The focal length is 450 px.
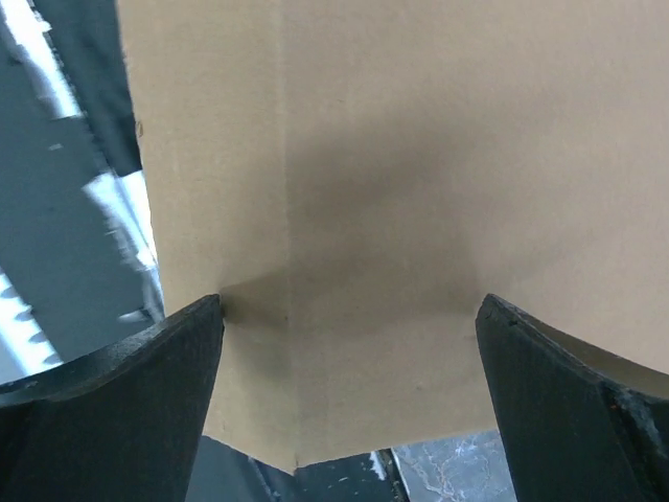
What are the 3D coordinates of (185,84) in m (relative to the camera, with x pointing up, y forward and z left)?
(0.047, 0.130, 0.042)

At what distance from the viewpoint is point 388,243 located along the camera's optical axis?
5.40 inches

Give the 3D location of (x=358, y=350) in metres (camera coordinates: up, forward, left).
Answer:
(-0.032, 0.145, -0.008)

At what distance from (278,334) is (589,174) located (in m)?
0.115

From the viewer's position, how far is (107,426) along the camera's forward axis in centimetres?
8.1

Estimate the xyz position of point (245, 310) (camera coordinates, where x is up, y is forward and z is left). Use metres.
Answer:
(-0.019, 0.143, 0.028)

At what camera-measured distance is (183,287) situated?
0.152 metres

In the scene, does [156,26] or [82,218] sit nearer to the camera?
[156,26]

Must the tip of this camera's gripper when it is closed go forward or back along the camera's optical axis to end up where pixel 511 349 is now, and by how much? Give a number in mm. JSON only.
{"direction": "back", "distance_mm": 34}

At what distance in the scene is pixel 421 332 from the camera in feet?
0.487

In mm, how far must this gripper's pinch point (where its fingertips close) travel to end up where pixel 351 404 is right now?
34

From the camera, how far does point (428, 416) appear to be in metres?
0.159

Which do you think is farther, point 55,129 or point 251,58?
point 55,129

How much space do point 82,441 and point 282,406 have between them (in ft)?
0.260

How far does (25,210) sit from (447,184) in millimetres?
157

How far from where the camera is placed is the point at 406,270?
0.462ft

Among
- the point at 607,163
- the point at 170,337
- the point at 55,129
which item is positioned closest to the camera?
the point at 170,337

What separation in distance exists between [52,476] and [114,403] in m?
0.017

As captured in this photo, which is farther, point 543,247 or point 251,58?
point 543,247

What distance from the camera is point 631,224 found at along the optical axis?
0.519ft

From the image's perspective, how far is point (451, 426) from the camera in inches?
6.43

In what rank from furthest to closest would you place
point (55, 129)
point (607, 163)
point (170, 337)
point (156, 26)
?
point (55, 129) > point (607, 163) > point (156, 26) > point (170, 337)

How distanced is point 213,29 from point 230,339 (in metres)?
0.092

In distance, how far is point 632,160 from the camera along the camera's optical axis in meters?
0.151

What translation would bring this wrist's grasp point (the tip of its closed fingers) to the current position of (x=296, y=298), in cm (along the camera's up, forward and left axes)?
(0.3, -1.4, 1.6)

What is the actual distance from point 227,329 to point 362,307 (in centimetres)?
4.5

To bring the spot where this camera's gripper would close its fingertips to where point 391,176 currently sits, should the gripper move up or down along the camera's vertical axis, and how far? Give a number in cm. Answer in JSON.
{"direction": "up", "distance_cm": 3.9}
